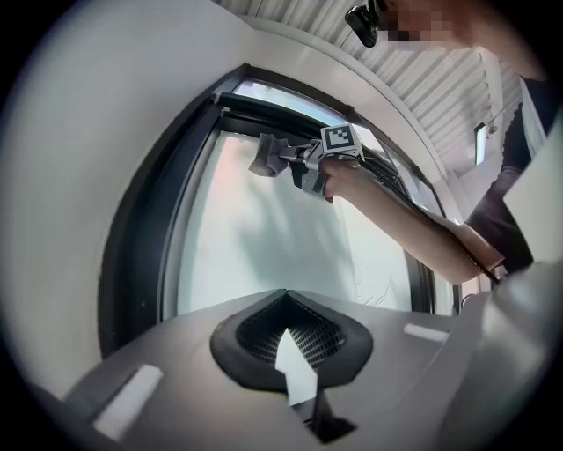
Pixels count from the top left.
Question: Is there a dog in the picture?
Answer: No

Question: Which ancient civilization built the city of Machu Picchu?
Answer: Machu Picchu was built by the Inca.

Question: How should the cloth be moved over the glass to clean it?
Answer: Gently, with light, even pressure

Question: I'd like to know which is nearer the camera: the spot at (269, 155) or the point at (348, 203). Reply in plain English.
Answer: In the depth comparison of the spot at (269, 155) and the point at (348, 203), the closer one is the spot at (269, 155).

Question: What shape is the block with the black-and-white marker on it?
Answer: Like a cube

Question: What's the camera's distance to the point at (303, 247) in centimeters? Reply in plain English.
Answer: The range from the camera to the point at (303, 247) is 31.2 centimetres.

Question: depth of the pane at (263, 247)
(in centimeters) Reply in plain English.
Answer: From the lens, the pane at (263, 247) is about 27.8 centimetres away.

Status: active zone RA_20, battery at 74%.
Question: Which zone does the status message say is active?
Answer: RA_20

